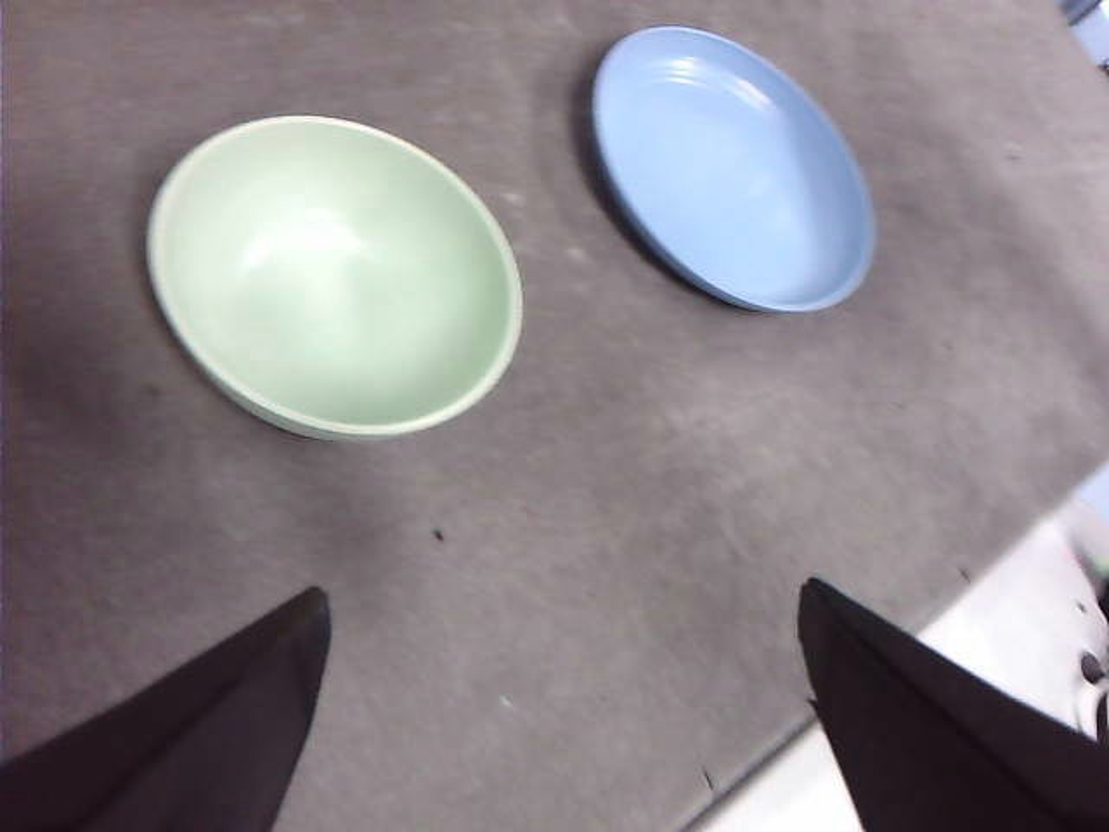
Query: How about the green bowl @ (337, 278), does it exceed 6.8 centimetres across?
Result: yes
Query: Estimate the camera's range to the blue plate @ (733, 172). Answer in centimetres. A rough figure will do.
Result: about 51 centimetres
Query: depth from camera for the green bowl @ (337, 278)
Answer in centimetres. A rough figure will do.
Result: about 35 centimetres
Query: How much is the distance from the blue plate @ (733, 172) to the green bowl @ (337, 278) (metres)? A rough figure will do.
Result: about 0.28 metres
